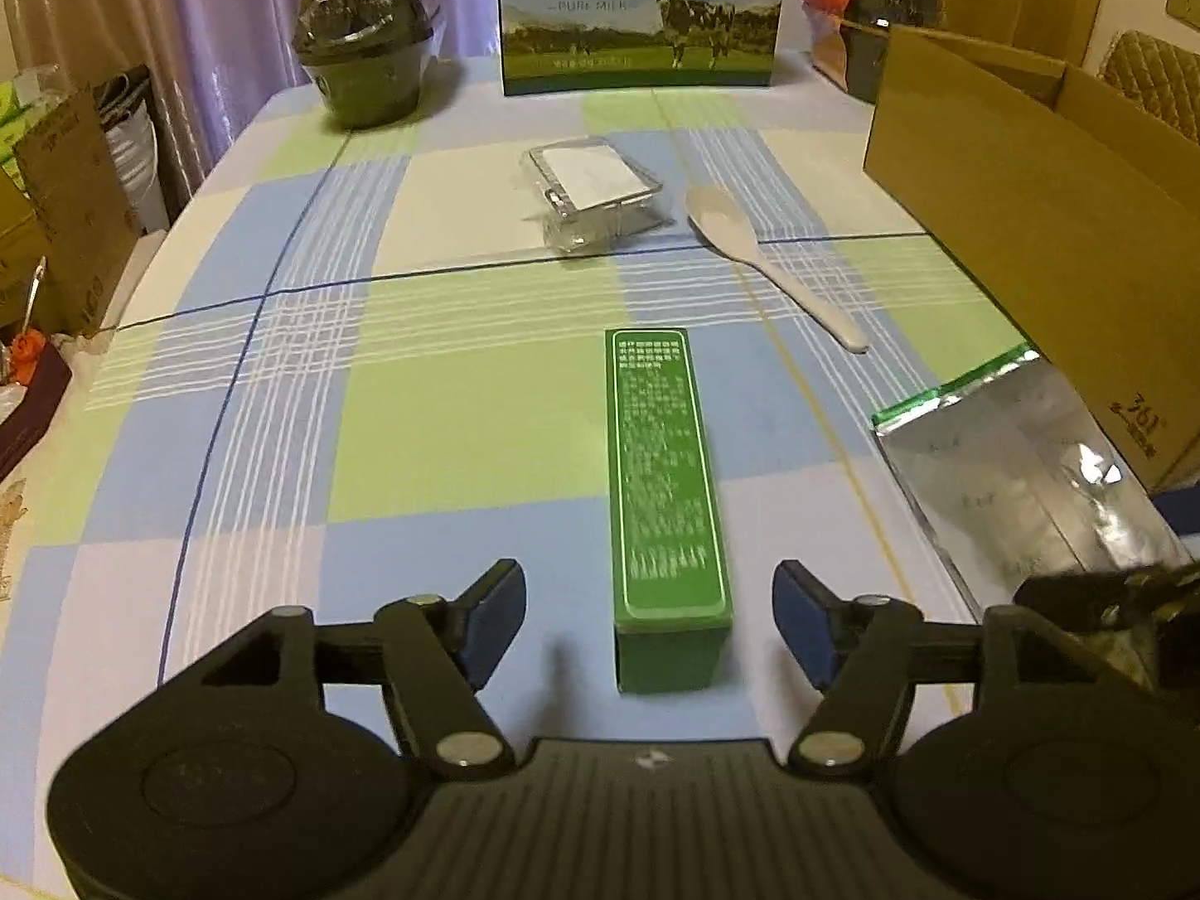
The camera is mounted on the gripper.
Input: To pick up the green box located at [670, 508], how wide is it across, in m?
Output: 0.030 meters
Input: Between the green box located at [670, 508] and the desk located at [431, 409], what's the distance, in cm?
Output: 14.9 centimeters
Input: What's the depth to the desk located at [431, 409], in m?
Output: 0.270 meters
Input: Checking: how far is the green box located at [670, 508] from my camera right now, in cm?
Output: 17.0 centimeters
